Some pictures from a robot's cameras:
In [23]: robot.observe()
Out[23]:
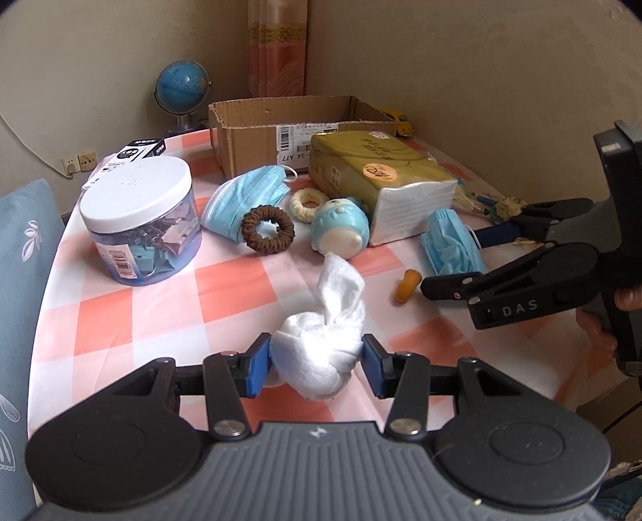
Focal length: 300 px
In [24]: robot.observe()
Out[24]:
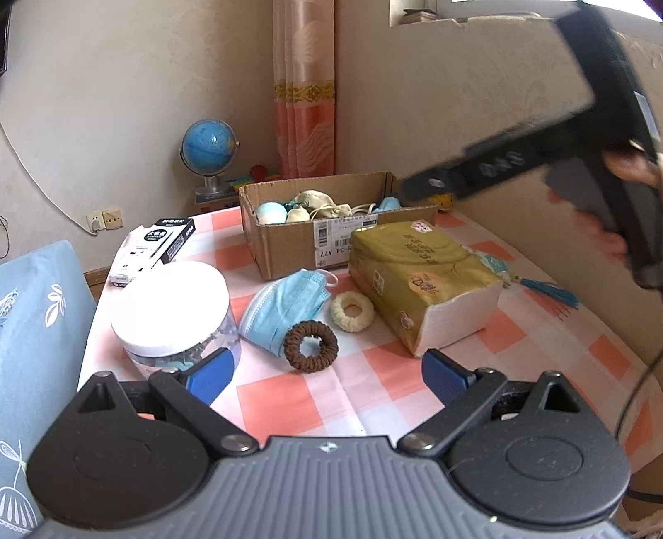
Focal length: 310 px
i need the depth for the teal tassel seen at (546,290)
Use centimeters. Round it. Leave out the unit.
32

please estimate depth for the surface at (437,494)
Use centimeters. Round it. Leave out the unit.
4

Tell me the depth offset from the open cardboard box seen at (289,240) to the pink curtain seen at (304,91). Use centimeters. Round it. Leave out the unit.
45

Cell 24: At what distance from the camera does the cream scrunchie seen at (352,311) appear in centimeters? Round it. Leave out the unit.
30

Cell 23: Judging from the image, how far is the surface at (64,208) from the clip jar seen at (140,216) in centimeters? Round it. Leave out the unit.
139

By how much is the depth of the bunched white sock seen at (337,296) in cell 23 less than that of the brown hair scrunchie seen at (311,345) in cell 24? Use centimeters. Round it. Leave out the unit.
11

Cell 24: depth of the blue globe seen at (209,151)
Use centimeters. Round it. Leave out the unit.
95

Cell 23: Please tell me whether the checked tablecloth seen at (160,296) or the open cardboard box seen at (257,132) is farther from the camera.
open cardboard box

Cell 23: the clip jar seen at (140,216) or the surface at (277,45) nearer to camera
clip jar seen at (140,216)

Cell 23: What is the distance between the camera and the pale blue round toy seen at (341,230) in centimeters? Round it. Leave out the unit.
22

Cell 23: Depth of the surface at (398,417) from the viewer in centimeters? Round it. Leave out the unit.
6

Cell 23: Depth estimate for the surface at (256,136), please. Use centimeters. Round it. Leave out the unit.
29

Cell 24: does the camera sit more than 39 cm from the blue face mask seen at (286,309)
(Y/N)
N

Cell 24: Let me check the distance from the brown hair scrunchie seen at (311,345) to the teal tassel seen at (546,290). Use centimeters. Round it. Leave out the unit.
30

